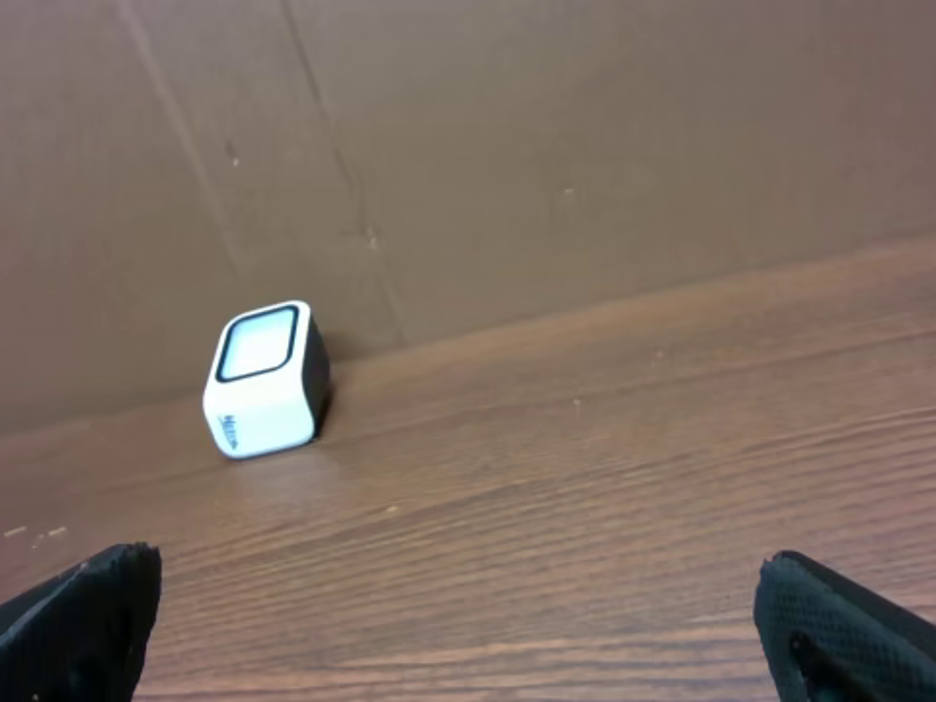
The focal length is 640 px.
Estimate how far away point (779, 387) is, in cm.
42.9
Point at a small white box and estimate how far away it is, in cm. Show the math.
Pixel: (266, 390)
Endpoints: (204, 395), (328, 364)
Apparent span = √((328 − 204)² + (395 − 364)²) = 128 px
Real span ≈ 11.3 cm
Depth = focal length × real span / apparent span = 640 × 11.3 / 128 = 56.5 cm
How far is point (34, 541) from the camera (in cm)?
52.5
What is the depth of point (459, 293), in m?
0.639
